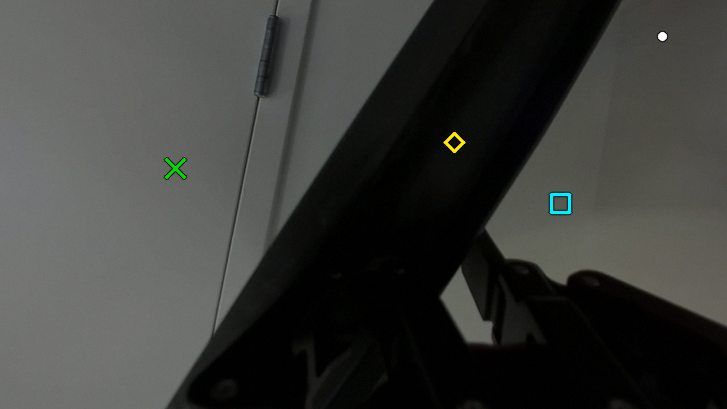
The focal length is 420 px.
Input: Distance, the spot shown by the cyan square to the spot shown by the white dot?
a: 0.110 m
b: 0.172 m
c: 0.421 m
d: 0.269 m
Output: d
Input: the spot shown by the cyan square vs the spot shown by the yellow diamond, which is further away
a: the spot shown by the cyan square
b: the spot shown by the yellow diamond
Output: a
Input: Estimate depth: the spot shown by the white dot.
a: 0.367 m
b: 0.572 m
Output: b
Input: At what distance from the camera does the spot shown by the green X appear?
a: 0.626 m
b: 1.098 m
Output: a
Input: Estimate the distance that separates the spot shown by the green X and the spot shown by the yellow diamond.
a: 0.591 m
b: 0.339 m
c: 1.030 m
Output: a
